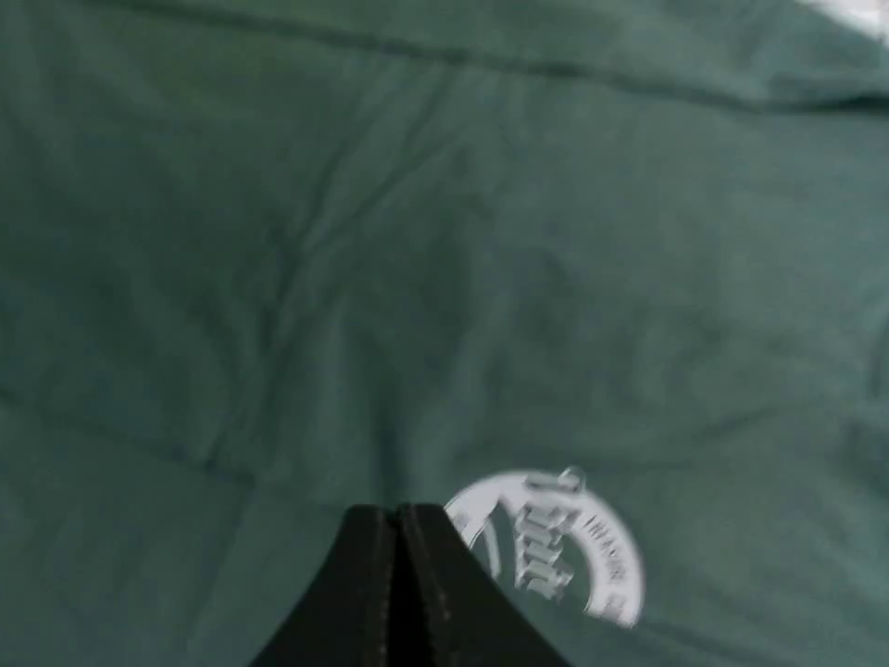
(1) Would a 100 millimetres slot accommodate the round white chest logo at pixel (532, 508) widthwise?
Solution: yes
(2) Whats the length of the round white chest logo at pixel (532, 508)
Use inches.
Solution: 2.8
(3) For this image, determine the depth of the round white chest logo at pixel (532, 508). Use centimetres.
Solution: 34.0
